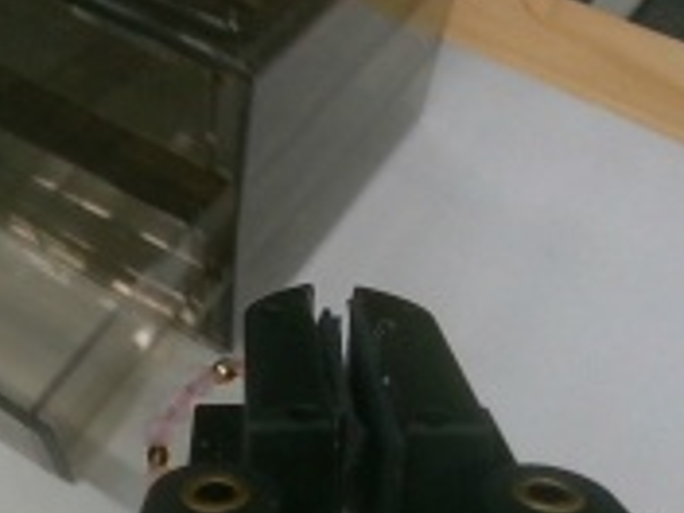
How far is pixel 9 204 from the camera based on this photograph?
258 mm

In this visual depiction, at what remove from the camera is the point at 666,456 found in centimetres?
24.9

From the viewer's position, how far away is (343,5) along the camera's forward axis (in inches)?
7.88

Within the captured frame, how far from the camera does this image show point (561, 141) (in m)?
0.330

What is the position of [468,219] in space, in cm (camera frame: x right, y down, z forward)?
(4.2, -1.2, 29.9)

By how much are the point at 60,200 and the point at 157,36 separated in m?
0.083

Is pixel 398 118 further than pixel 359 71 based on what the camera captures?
Yes

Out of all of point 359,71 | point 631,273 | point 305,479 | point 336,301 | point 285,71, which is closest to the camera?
point 305,479

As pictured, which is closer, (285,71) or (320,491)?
(320,491)

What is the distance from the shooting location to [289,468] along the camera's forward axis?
7.8 centimetres

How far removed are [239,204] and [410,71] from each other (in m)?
0.106

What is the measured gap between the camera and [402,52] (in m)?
0.264

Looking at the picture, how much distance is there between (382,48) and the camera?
0.794 feet

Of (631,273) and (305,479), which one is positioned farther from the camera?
(631,273)

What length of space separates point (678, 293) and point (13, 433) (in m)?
0.215

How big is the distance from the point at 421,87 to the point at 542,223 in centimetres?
6.3

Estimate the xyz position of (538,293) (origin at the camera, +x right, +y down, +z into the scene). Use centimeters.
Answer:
(6.2, 1.2, 28.2)

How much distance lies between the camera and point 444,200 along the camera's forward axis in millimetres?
303

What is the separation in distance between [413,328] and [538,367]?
0.176 metres

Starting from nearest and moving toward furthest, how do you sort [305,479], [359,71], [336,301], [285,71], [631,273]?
1. [305,479]
2. [285,71]
3. [359,71]
4. [336,301]
5. [631,273]

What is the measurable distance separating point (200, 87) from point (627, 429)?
6.28 inches

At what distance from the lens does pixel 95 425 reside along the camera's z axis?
18.5 cm

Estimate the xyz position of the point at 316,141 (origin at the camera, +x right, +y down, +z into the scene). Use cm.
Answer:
(-0.7, -3.0, 22.9)
